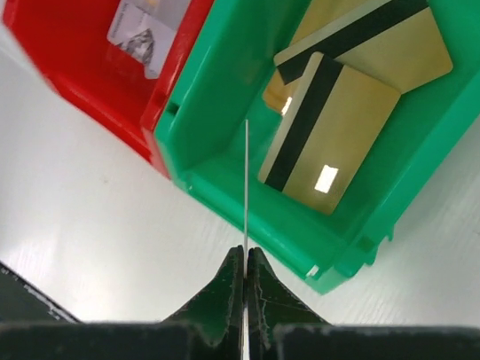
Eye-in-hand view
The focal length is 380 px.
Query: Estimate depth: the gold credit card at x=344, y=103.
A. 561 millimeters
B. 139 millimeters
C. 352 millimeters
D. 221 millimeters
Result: D
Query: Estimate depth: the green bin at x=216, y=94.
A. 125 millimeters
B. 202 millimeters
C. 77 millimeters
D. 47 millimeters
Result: B
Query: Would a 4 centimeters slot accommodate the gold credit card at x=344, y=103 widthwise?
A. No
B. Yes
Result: A
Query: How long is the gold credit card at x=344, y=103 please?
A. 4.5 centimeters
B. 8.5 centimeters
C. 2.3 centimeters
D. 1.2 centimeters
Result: B
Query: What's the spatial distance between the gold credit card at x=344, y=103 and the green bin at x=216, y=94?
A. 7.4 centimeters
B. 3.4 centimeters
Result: A
